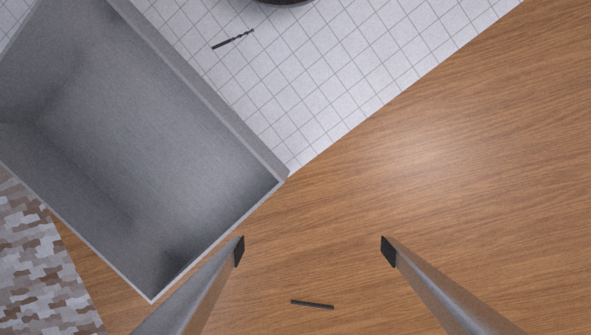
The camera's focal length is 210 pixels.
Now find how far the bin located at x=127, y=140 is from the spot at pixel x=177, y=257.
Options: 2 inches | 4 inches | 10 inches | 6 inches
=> 6 inches
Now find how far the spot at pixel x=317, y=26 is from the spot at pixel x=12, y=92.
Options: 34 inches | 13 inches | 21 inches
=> 13 inches
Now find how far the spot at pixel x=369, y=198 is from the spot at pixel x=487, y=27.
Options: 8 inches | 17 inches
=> 8 inches
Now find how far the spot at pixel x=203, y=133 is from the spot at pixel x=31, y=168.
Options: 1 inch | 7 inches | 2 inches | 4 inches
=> 7 inches
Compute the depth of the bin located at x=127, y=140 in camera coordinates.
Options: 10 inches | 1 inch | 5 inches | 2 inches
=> 10 inches
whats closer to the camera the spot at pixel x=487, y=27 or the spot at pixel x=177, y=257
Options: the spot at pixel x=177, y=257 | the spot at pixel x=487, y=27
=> the spot at pixel x=487, y=27
